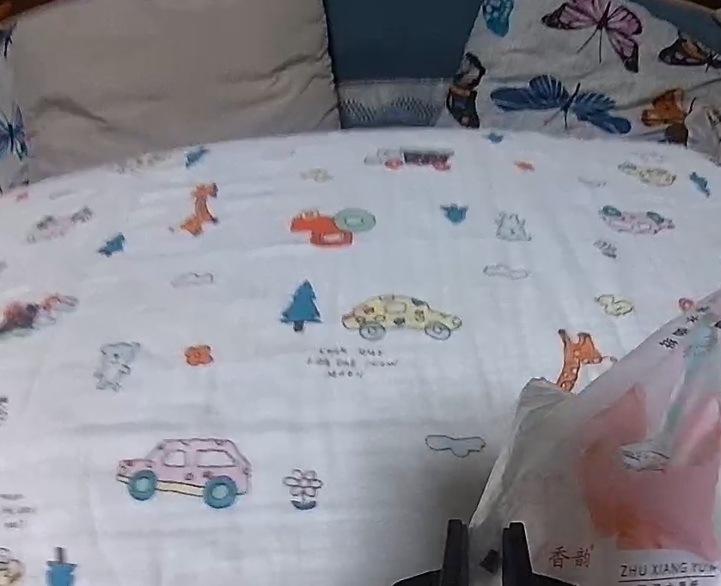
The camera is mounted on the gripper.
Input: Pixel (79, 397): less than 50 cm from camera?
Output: Yes
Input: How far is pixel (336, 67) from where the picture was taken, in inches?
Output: Approx. 38.9 in
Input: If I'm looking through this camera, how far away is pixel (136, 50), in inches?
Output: Approx. 31.3 in
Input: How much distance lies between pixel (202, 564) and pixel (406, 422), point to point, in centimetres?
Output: Approx. 9.3 cm
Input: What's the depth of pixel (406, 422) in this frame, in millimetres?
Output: Approx. 196 mm
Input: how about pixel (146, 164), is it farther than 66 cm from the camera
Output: No
